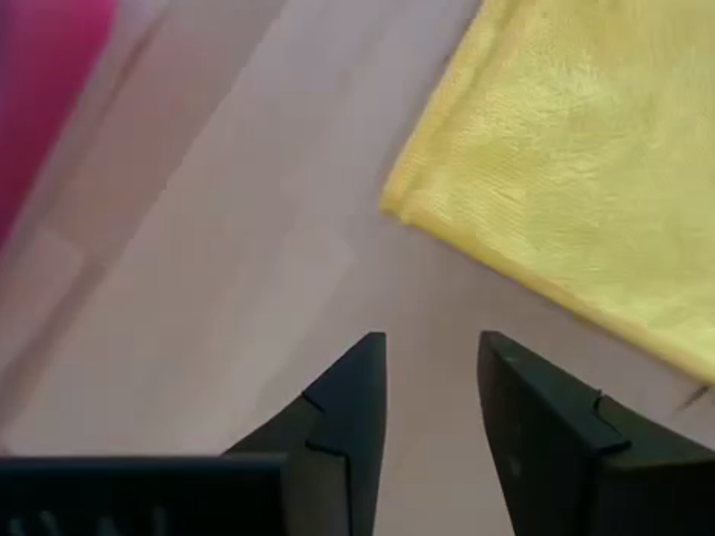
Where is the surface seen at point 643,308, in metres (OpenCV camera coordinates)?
(0.115, 0.016, 0.193)

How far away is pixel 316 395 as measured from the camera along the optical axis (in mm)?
75

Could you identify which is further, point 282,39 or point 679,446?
point 282,39

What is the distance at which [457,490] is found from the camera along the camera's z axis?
211 millimetres

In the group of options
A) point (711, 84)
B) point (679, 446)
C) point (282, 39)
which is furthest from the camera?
point (282, 39)

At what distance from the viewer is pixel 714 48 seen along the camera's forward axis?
0.612 ft

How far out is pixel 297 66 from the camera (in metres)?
0.22

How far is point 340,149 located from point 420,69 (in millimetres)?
48

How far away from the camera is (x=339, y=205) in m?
0.22

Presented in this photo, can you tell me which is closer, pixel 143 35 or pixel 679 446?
pixel 679 446

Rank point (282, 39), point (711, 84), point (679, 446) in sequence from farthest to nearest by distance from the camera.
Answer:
point (282, 39)
point (711, 84)
point (679, 446)

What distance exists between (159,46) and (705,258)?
25.5cm

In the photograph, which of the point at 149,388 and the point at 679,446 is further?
the point at 149,388

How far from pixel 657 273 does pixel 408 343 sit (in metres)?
0.10

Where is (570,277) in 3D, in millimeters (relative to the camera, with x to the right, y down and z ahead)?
(87, 4, 198)

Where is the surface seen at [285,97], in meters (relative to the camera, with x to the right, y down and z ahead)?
(-0.032, -0.076, 0.224)

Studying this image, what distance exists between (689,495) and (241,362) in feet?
0.69

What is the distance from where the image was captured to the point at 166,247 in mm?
237

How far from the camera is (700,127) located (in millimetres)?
188

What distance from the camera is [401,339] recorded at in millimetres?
215

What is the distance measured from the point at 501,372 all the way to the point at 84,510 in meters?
0.07

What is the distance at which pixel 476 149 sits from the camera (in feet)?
0.68

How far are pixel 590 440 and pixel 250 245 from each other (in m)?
0.19
